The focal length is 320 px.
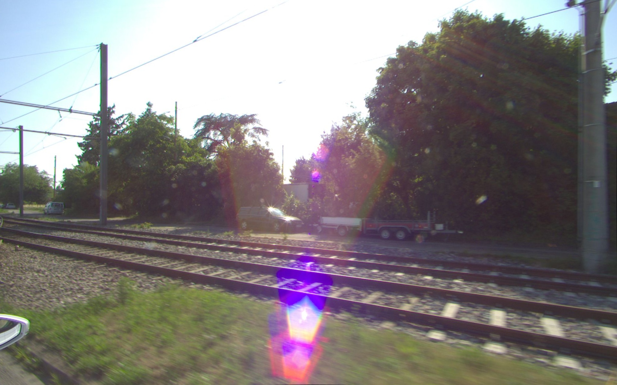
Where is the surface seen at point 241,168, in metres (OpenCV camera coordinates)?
(-5.45, -2.37, 25.68)

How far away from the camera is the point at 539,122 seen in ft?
42.8

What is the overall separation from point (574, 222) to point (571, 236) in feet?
2.17

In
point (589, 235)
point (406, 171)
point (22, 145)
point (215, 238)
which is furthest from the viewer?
point (22, 145)

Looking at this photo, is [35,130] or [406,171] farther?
[35,130]

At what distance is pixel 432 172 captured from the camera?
14970mm

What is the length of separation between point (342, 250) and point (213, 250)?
4.64 meters

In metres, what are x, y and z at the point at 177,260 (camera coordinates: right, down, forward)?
(-3.79, 1.72, 9.11)

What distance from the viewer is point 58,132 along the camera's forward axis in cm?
2057

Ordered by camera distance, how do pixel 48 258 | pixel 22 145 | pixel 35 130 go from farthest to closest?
pixel 22 145 > pixel 35 130 > pixel 48 258

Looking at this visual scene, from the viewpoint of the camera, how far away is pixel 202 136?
4365 centimetres

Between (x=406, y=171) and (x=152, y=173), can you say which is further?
(x=152, y=173)

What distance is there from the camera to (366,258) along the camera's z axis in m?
9.89

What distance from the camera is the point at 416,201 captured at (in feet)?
57.2

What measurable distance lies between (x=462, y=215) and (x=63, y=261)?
52.3ft

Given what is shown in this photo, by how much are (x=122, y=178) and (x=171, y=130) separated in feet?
22.7

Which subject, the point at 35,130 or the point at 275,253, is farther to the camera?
the point at 35,130

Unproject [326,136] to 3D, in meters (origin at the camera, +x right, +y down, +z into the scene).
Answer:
(1.24, -4.30, 22.92)

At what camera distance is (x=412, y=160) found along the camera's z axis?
63.3 ft

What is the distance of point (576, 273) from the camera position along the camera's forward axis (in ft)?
24.8

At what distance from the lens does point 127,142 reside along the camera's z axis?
2925 centimetres

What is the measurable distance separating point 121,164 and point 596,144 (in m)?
31.5

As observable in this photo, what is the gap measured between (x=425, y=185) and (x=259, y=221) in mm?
9652
